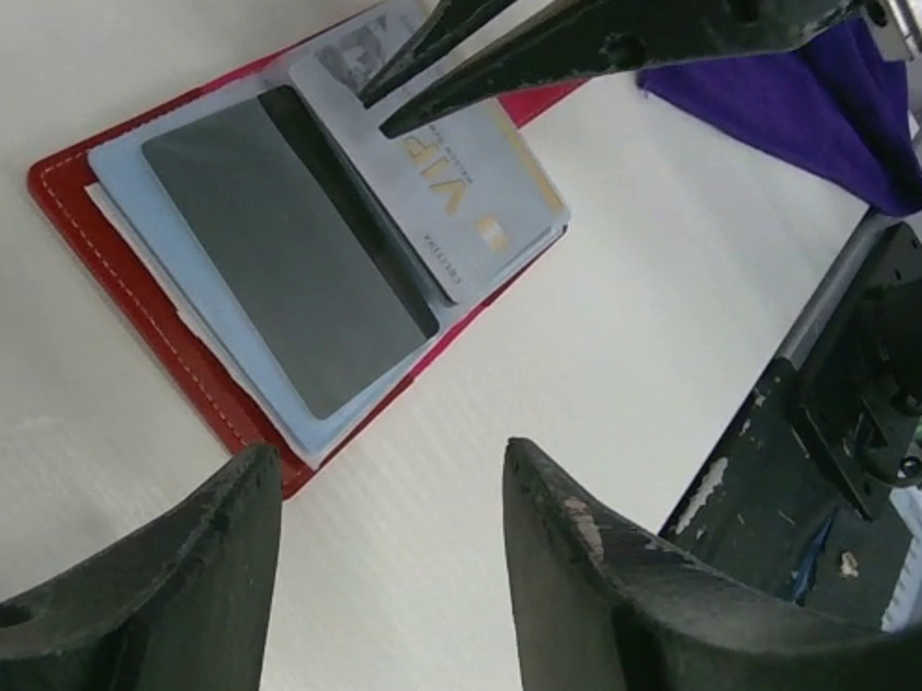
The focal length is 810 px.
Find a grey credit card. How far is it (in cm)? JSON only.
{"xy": [269, 196], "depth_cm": 22.2}
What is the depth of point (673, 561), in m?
0.090
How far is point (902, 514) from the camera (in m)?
0.385
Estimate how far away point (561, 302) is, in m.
0.294
